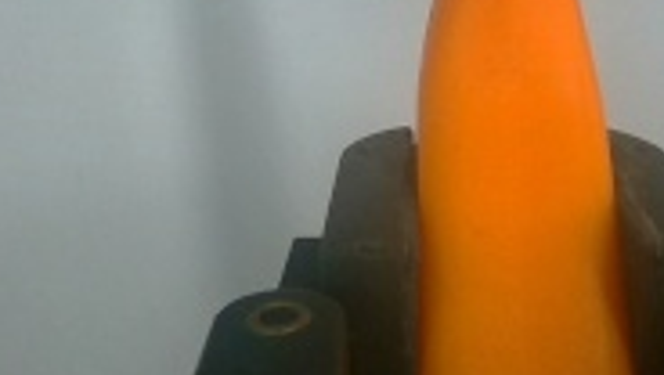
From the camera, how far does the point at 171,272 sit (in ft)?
0.590

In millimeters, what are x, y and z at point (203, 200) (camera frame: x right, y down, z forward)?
(-29, 3, 186)

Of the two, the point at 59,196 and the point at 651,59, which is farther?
the point at 651,59

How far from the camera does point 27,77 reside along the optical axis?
0.192 meters

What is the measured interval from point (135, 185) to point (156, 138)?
1.3 centimetres

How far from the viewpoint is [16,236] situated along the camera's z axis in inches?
7.03

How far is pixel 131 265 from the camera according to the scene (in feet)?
0.588

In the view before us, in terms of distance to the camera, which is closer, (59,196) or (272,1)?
(59,196)

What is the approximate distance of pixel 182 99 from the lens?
19.5cm

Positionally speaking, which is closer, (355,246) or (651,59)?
(355,246)

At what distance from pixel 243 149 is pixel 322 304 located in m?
0.120

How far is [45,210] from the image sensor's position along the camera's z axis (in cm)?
18.1

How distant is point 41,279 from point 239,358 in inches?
4.72

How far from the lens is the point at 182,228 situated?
0.602ft

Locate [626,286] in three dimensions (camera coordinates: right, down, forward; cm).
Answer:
(3.0, 1.0, 7.7)

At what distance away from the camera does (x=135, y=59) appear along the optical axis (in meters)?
0.197

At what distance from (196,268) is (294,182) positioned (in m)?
0.030
